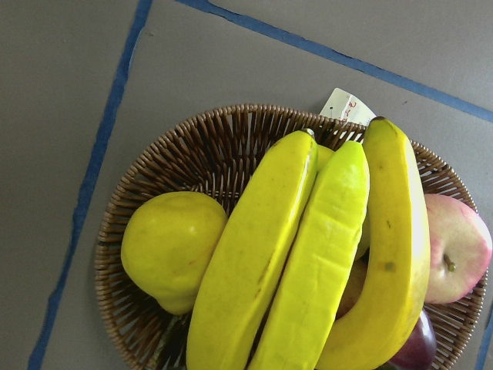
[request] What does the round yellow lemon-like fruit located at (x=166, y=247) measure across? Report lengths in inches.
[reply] 2.2 in
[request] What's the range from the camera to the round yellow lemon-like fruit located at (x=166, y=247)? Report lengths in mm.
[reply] 208 mm
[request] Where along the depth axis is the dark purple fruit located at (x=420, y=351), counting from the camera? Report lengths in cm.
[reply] 26.7 cm
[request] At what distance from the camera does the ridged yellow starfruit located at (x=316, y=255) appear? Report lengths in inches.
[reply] 7.8 in
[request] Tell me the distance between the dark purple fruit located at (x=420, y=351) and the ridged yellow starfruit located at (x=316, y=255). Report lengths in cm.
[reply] 14.4 cm
